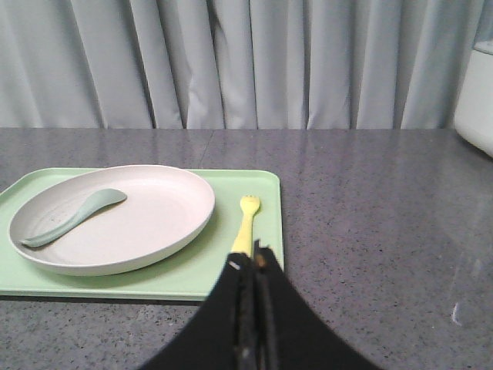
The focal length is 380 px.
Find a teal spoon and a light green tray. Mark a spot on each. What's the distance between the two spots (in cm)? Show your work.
Teal spoon: pixel (103, 198), depth ~ 48.9 cm
Light green tray: pixel (186, 277), depth ~ 37.7 cm
Difference in the image plane ~ 14.2 cm
Depth difference = 48.9 - 37.7 = 11.2 cm
Total distance = sqrt(difference in the image plane**2 + depth difference**2) = sqrt(14.2**2 + 11.2**2) = 18.1 cm
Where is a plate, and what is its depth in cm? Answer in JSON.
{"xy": [168, 206], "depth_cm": 49.6}
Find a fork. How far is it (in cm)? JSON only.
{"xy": [250, 202], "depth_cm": 50.0}
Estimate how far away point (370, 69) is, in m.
0.726
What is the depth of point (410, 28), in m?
0.696
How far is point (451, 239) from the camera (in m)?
0.430
